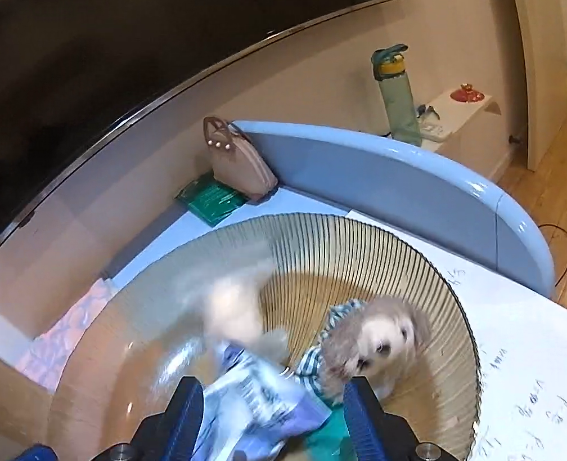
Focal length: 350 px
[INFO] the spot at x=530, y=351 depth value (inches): 7.3
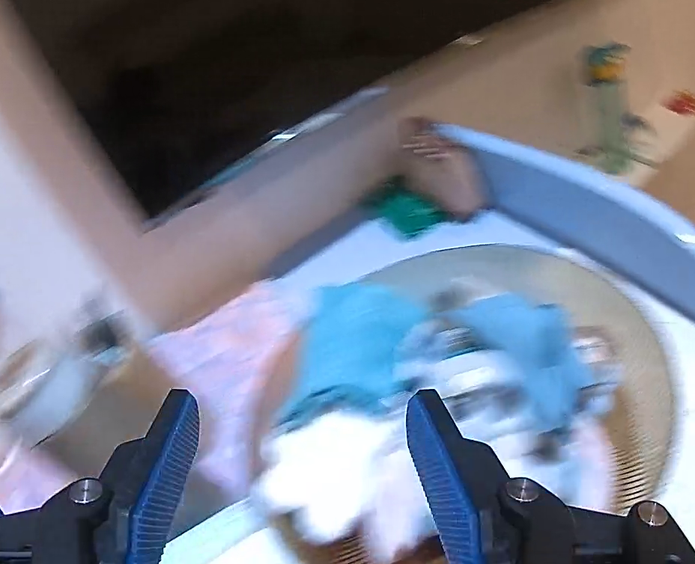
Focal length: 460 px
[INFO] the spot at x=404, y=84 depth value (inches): 22.7
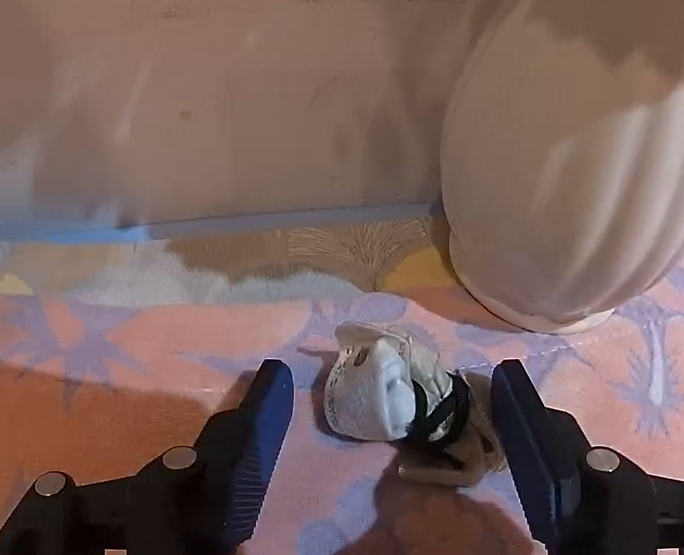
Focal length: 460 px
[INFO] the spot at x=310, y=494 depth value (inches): 4.5
